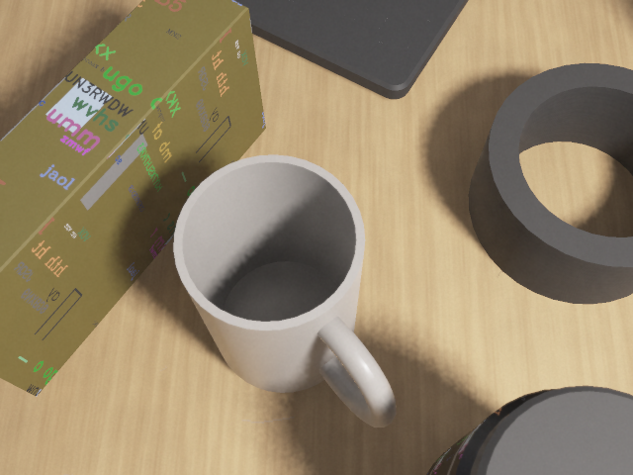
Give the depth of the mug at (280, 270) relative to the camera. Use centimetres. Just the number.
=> 33.6
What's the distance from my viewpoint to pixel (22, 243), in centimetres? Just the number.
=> 24.7
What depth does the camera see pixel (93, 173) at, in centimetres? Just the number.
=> 25.9
